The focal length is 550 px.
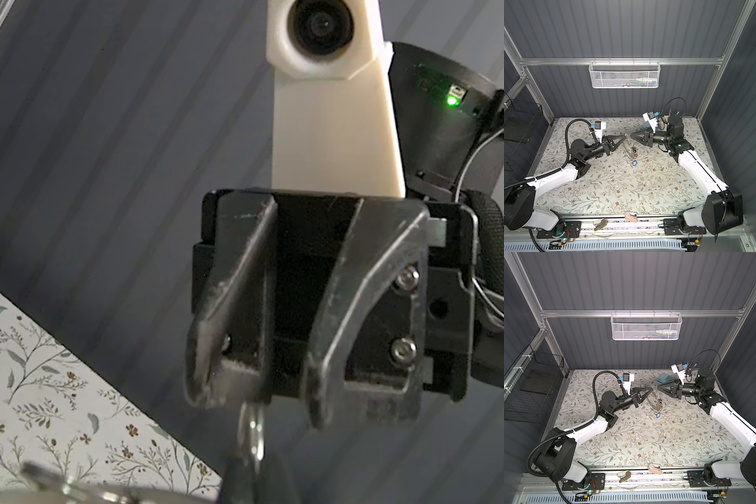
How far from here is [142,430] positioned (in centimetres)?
67.2

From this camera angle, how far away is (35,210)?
73.2 centimetres

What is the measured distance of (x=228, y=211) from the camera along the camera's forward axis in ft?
0.61

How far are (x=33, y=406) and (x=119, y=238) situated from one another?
0.712 ft

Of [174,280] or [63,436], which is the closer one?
[63,436]

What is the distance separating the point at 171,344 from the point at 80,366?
116 mm

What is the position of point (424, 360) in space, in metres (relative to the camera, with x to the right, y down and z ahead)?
(0.062, 0.035, 0.202)

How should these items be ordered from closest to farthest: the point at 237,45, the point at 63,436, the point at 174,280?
the point at 63,436
the point at 237,45
the point at 174,280

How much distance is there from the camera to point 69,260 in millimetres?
738

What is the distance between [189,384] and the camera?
132 millimetres

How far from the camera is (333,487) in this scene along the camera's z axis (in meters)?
0.75

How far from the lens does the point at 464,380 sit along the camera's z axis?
0.661ft

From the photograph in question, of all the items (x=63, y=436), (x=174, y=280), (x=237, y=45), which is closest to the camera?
(x=63, y=436)

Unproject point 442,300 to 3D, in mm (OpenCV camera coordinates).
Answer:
(69, 15, 201)

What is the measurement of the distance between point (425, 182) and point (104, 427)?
49.7 centimetres

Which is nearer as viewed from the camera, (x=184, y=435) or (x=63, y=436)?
(x=63, y=436)

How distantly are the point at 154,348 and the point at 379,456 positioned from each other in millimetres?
315

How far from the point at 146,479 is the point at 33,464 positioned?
128 mm

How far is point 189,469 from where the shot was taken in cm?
67.2

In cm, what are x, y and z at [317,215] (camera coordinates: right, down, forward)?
(2.3, -1.3, 19.1)

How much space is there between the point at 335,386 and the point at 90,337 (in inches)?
26.18

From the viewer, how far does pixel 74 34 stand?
2.223 feet

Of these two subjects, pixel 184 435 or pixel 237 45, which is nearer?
pixel 237 45
